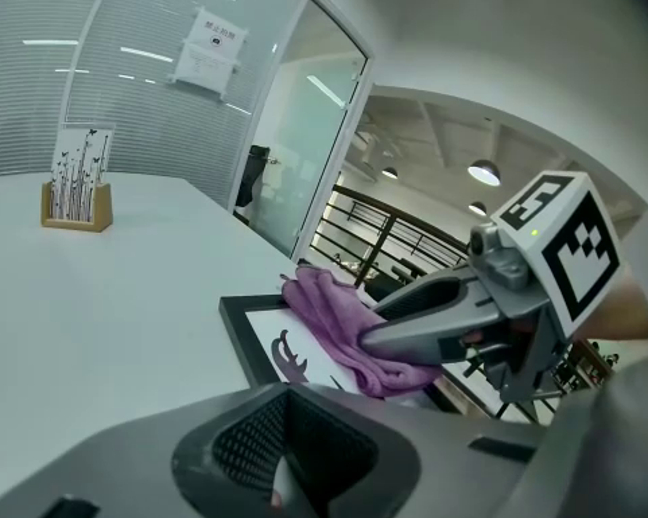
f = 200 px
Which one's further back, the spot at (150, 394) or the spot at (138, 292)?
spot at (138, 292)
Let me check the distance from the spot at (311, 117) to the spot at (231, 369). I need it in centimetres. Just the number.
249.3
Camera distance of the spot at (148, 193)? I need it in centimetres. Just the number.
37.5
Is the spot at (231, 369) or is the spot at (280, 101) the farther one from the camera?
spot at (280, 101)
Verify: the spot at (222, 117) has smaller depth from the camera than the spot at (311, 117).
Yes
